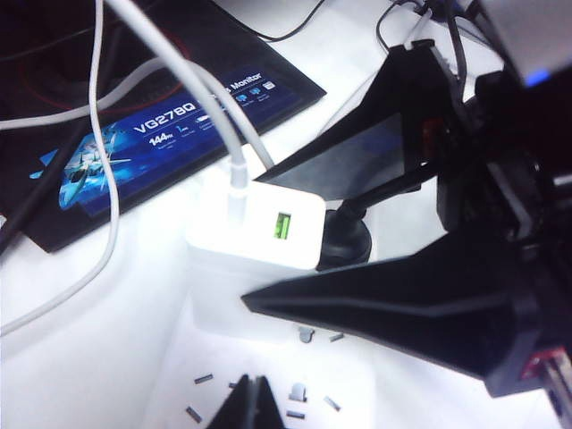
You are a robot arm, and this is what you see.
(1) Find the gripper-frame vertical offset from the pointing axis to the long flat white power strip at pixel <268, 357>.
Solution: 7.8 centimeters down
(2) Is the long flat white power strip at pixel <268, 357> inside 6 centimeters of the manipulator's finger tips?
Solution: no
